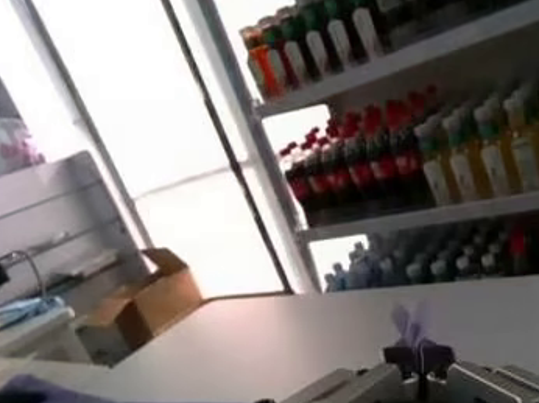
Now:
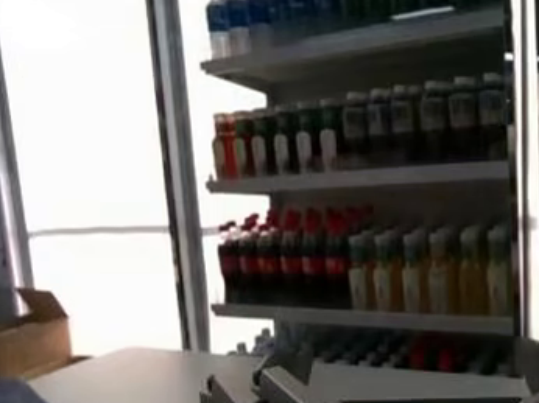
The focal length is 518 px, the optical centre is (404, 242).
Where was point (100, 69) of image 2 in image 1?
[133, 18]
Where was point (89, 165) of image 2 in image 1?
[158, 120]
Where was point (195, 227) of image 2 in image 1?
[264, 156]
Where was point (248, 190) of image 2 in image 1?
[300, 104]
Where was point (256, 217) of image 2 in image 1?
[316, 131]
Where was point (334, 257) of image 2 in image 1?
[403, 155]
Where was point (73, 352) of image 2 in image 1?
[203, 296]
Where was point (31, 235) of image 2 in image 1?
[136, 199]
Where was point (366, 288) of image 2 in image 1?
[446, 180]
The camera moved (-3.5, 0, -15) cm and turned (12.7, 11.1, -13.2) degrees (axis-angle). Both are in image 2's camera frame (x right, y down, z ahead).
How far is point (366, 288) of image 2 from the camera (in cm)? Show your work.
In image 1: (446, 180)
Lens distortion: small
Corrected for the turn = (446, 180) rotated by (-12.7, -11.1, 13.2) degrees = (346, 294)
Disparity in x = 346 − 366 = -20 px
Pixels from centre = 346 − 404 = -58 px
Depth = (focal length × move right − pixels from centre × move ahead) ÷ disparity = (518 × (-3.5) − (-58) × (-15)) ÷ (-20) = (-1813 − 870) ÷ (-20) = -2683 ÷ (-20) = 134.2 cm
